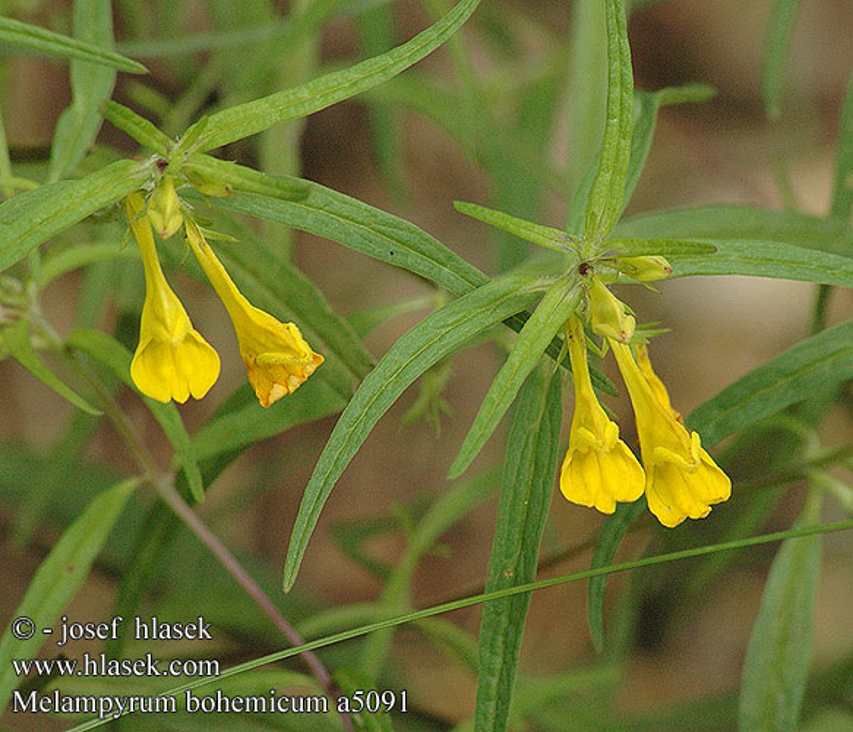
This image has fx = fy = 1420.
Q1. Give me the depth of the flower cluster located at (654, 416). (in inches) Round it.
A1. Roughly 5 inches from the viewpoint.

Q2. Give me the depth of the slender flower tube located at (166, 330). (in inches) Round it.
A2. Roughly 4 inches from the viewpoint.

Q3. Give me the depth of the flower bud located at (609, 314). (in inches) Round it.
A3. Roughly 4 inches from the viewpoint.

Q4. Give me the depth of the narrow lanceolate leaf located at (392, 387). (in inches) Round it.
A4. Roughly 4 inches from the viewpoint.

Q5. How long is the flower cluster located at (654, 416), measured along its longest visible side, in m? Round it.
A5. 0.02 meters, roughly.

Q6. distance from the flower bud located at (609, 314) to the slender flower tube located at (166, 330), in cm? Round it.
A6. Looks like 4 centimeters.

